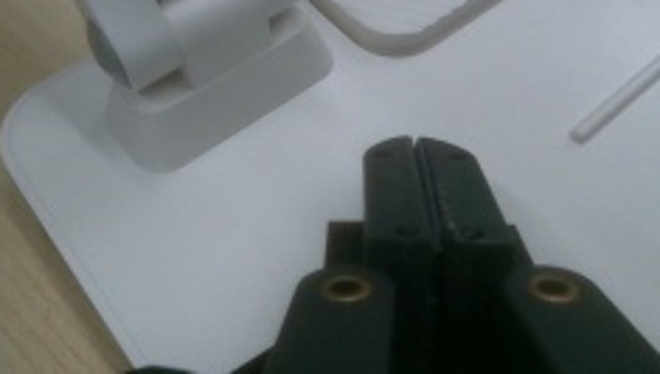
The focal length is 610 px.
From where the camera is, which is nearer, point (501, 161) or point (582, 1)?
point (501, 161)

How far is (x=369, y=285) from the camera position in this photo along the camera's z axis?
0.070m

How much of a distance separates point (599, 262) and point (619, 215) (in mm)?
12

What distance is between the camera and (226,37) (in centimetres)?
11.1

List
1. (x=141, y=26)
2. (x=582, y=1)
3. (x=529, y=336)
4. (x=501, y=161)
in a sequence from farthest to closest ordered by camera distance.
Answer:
1. (x=582, y=1)
2. (x=501, y=161)
3. (x=141, y=26)
4. (x=529, y=336)

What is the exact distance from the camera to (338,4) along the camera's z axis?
13.8cm

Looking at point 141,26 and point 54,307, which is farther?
point 54,307

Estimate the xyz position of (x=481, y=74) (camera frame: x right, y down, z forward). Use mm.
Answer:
(34, -25, 133)

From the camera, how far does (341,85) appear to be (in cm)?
13.2

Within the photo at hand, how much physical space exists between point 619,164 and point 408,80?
0.047m

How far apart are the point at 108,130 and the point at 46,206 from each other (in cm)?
1.9

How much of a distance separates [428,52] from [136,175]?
6.8 cm

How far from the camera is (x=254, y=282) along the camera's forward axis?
0.110 m

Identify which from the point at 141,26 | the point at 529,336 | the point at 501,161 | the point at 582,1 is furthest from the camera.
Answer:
the point at 582,1

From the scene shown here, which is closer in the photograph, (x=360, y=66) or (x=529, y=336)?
(x=529, y=336)

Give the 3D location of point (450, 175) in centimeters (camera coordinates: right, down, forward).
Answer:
(1.8, -0.2, 8.9)

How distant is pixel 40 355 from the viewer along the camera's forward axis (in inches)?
4.65

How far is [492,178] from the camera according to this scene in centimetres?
12.0

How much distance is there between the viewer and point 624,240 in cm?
11.3

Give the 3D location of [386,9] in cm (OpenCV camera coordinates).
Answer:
(1.3, -4.1, 13.7)

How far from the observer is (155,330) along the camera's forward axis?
0.346ft

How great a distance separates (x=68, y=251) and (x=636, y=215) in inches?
4.20

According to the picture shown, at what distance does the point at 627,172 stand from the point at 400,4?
6.2cm
